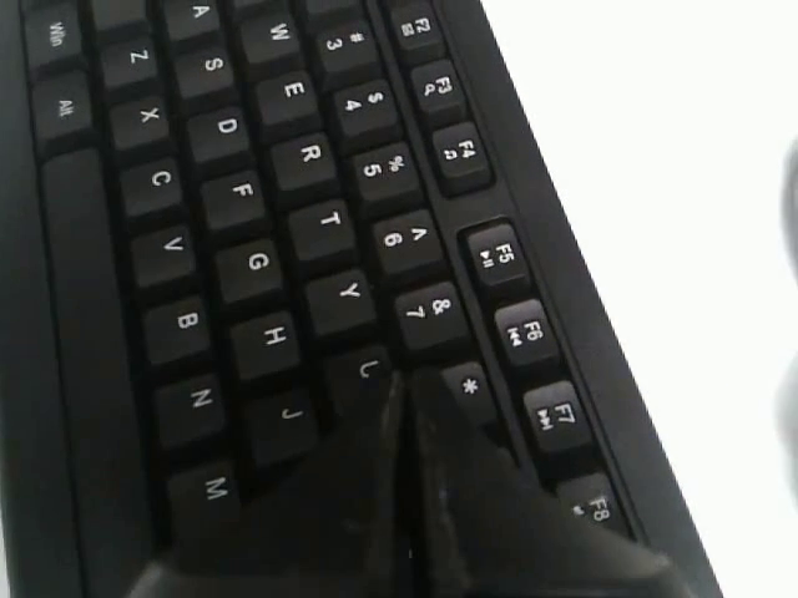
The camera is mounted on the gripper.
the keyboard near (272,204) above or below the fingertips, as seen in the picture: Above.
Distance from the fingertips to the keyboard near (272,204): 6.8 cm.
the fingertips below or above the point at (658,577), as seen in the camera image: Above.
